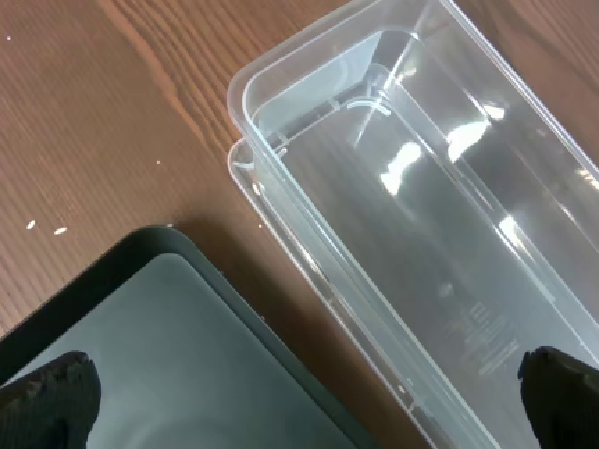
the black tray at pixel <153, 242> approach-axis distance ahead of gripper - 17.2 centimetres
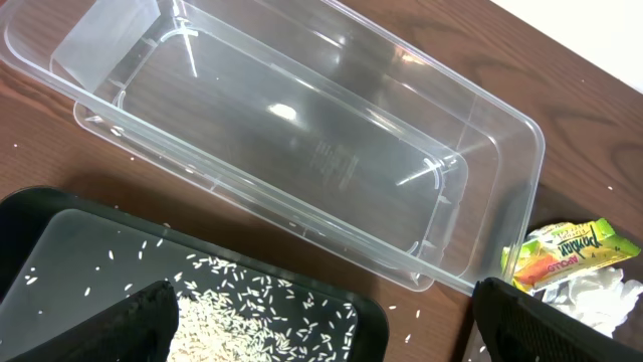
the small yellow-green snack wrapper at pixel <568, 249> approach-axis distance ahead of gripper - 18.9 centimetres
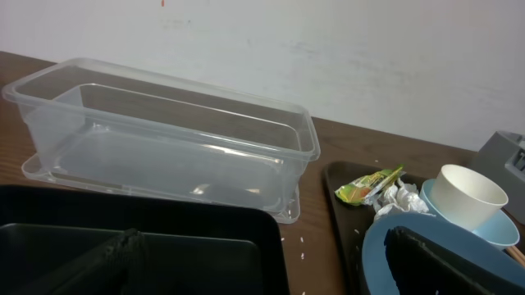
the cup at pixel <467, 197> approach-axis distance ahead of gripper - 17.9 centimetres
